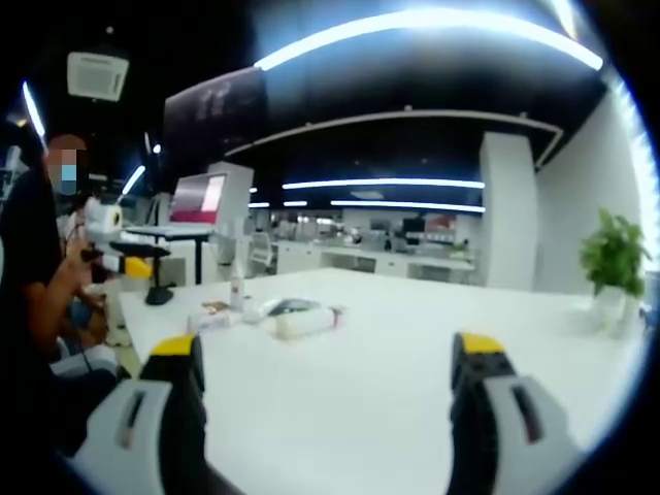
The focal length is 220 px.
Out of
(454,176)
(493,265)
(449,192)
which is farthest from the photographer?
(449,192)

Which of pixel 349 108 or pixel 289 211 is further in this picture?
pixel 289 211

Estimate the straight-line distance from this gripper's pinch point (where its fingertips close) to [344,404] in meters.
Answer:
0.158

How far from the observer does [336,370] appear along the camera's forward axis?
0.282 metres

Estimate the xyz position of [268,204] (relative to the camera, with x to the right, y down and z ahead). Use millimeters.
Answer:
(-1476, -976, 5233)

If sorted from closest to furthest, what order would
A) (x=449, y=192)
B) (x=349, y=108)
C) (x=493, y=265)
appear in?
(x=493, y=265), (x=349, y=108), (x=449, y=192)

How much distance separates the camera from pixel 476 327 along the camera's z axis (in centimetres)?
42.3

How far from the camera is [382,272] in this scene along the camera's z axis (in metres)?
2.575

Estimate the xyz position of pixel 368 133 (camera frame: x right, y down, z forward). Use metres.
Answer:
(0.685, -1.827, 3.213)

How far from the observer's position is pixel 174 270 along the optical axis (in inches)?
67.37

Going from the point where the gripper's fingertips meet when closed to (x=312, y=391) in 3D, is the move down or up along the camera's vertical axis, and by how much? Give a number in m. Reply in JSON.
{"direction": "down", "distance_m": 0.134}

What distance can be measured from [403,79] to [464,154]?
76.00 inches

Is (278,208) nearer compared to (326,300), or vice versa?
(326,300)

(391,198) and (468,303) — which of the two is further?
(391,198)

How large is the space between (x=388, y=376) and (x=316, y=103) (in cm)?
315.8

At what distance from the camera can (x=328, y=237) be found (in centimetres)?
520.0

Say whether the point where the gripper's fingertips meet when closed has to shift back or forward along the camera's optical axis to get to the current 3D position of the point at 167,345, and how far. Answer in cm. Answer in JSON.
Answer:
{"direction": "back", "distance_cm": 4.7}

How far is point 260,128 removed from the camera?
69.0 centimetres

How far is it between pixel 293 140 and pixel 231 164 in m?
1.812

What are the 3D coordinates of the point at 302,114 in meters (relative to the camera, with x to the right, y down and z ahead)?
(-0.379, -1.972, 2.878)

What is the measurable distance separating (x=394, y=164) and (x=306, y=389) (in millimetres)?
4552

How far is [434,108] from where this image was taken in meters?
2.125

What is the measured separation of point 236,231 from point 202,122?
146.32 inches

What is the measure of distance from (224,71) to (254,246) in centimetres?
287.1

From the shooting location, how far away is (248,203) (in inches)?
196.27

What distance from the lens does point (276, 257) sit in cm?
354.6

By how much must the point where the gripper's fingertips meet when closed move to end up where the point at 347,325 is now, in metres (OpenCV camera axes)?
(0.033, 0.130, 0.335)
